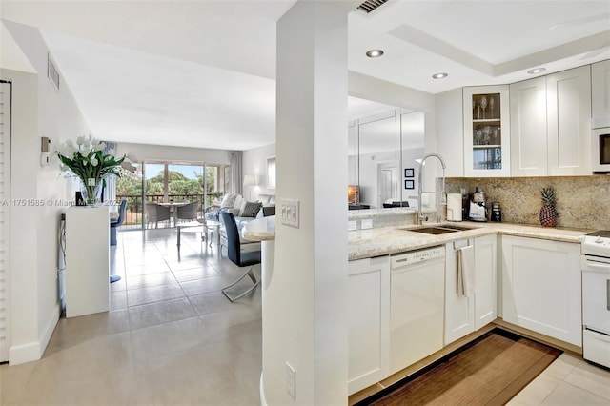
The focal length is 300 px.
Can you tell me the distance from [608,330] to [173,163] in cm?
915

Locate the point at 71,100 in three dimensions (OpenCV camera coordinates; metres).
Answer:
(-2.92, -1.29, 3.77)

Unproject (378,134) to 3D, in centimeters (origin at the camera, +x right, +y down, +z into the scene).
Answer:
(92, -85, 376)

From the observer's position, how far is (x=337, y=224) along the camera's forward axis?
4.70ft

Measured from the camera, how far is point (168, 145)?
334 inches

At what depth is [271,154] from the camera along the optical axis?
813 centimetres

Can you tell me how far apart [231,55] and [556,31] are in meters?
2.31

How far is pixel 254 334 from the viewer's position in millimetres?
2551

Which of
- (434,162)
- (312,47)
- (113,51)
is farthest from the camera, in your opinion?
(434,162)

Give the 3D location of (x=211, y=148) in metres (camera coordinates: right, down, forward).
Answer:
(-2.84, -1.66, 9.09)

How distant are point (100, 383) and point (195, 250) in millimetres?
3894

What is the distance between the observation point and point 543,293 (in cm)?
240

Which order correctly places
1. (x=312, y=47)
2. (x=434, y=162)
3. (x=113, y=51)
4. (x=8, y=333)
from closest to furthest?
1. (x=312, y=47)
2. (x=8, y=333)
3. (x=113, y=51)
4. (x=434, y=162)

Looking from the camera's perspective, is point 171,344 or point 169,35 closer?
point 169,35

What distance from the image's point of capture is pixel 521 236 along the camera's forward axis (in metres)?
2.53

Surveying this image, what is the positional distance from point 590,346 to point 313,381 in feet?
7.05

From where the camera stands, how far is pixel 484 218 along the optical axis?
3.18 metres

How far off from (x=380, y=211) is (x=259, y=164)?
639cm

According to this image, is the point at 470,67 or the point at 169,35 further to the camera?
the point at 470,67

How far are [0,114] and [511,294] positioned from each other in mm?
4187

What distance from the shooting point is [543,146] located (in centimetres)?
270

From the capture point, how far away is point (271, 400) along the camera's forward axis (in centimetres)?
167

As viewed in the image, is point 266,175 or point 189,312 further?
point 266,175
